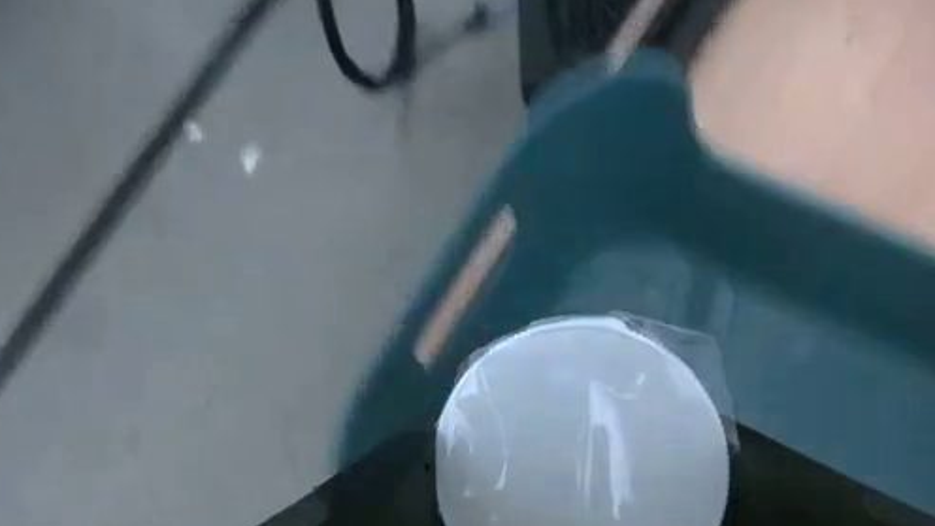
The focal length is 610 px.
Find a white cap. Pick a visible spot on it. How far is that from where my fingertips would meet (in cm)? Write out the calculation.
Where the fingertips would meet: at (576, 445), depth ≈ 11.0 cm
White cap: at (579, 443), depth ≈ 9.0 cm
Ahead = object depth - fingertip depth = 9.0 - 11.0 = -2.0 cm
Right of the fingertips ≈ -0.1 cm
Down from the fingertips ≈ -0.4 cm
Total distance = sqrt(ahead^2 + right^2 + down^2) = sqrt((-2.0)^2 + (-0.1)^2 + (-0.4)^2) = 2.0 cm
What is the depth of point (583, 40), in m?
0.23
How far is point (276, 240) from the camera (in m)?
1.19
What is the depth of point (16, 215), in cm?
133.3
